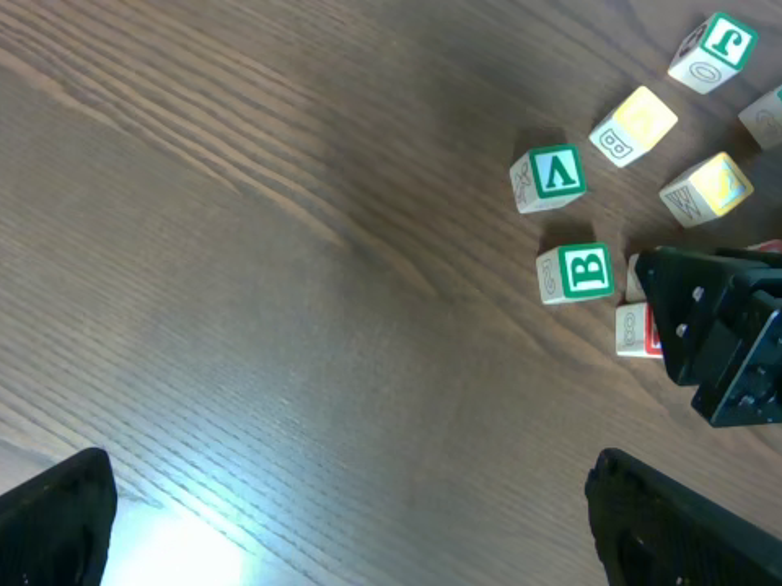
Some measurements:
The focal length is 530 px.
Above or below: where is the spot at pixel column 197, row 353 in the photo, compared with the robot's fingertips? above
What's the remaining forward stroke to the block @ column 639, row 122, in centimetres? 25.3 cm
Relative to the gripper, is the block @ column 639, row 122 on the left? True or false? false
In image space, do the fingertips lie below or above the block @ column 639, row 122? below
